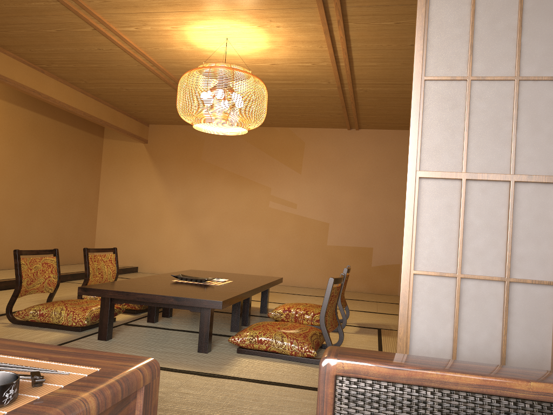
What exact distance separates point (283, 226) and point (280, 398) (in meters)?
5.29

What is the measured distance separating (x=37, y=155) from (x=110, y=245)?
203cm

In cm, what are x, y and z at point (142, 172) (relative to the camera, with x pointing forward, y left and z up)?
(809, 226, 75)

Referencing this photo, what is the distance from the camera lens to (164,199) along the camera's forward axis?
26.2 feet

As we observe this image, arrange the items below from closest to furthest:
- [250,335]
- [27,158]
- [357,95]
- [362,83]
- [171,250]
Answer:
[250,335] < [362,83] < [357,95] < [27,158] < [171,250]

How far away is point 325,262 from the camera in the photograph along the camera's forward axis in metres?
7.39

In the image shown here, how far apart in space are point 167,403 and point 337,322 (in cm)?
146

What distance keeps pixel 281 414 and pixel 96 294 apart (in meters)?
1.60

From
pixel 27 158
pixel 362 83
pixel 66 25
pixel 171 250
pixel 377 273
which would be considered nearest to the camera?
pixel 66 25

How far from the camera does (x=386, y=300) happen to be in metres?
6.53

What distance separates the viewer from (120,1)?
3.71 metres

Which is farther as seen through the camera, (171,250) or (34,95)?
(171,250)

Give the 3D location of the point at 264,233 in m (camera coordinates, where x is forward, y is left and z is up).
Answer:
(7.61, 0.18, -0.26)

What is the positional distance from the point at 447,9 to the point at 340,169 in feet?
16.2

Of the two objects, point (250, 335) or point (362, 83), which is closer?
point (250, 335)

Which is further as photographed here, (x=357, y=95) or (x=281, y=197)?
(x=281, y=197)

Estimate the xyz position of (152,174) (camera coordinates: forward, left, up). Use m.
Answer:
(8.05, 2.08, 0.71)

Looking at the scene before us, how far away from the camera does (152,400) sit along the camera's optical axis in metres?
1.01

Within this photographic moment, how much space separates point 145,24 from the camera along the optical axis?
13.4 ft

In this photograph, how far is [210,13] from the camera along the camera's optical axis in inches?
149

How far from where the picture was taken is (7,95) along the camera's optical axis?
20.0 ft

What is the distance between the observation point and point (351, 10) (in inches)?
141

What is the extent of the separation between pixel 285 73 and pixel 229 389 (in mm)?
3612
